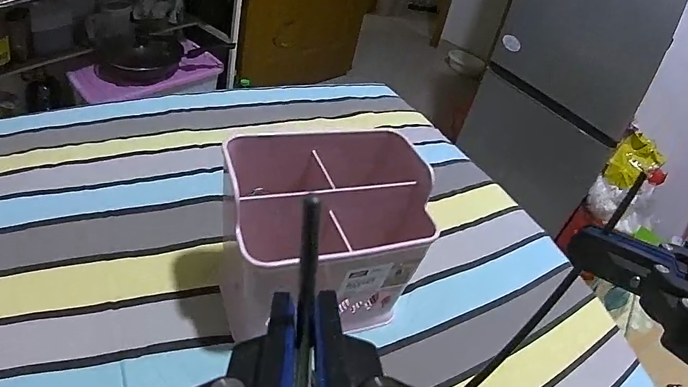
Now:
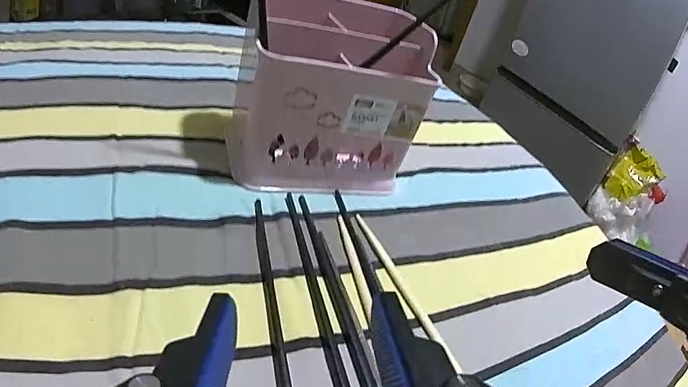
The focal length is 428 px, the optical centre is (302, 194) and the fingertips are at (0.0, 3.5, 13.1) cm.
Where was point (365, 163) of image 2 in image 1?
[364, 305]
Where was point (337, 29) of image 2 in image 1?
[323, 184]
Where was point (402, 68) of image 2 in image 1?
[396, 215]
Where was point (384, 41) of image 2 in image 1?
[376, 186]
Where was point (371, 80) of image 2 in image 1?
[364, 258]
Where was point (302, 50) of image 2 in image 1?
[286, 238]
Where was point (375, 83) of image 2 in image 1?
[369, 259]
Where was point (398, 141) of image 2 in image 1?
[395, 287]
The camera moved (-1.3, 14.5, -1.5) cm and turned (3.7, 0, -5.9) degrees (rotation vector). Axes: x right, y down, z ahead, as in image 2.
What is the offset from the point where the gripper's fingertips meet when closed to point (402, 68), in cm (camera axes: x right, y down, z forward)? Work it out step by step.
Match in image 1: (396, 215)
Lens distortion: small
Without the rotation = (396, 215) rotated by (-3.7, 0, 5.9) degrees = (392, 252)
Shift in y = 252 - 68 = 184 px
Pixels from centre = 252 - 194 = 58 px
Depth = (focal length × move down - pixels from centre × move ahead) / shift = (428 × 14.5 - 58 × (-1.5)) / 184 = (6206 - (-87)) / 184 = 6293 / 184 = 34.2 cm
Right of the camera ≈ 8.5 cm
Down from the camera ≈ -10.6 cm
From the fingertips = (right, down, depth) - fingertips = (8.5, -10.6, 34.2) - (0.0, 3.5, 13.1) = (8.5, -14.1, 21.1) cm
Is that point where the fingertips would close? no
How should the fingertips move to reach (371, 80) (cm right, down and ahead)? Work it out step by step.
Match in image 1: (364, 258)
Lens distortion: small
Without the rotation = (364, 258) rotated by (-3.7, 0, 5.9) degrees = (356, 293)
Shift in y = 293 - 80 = 213 px
Pixels from centre = 293 - 194 = 99 px
Depth = (focal length × move down - pixels from centre × move ahead) / shift = (428 × 14.5 - 99 × (-1.5)) / 213 = (6206 - (-148.5)) / 213 = 6354.5 / 213 = 29.8 cm
Right of the camera ≈ 5.0 cm
Down from the camera ≈ -8.2 cm
From the fingertips = (right, down, depth) - fingertips = (5.0, -8.2, 29.8) - (0.0, 3.5, 13.1) = (5.0, -11.7, 16.7) cm
Is that point where the fingertips would close? no
